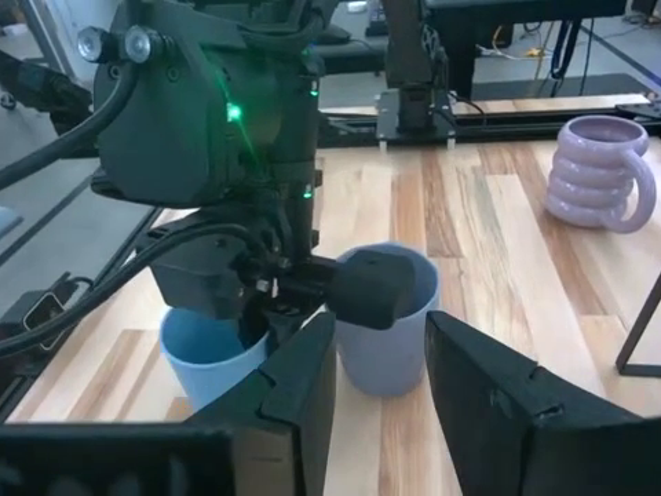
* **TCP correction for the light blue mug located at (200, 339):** 120 millimetres left, then 135 millimetres down
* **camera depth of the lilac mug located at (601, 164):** 459 millimetres
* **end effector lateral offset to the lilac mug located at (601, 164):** 260 millimetres right
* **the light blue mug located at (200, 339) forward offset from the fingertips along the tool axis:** 212 millimetres
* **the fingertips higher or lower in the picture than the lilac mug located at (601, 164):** lower
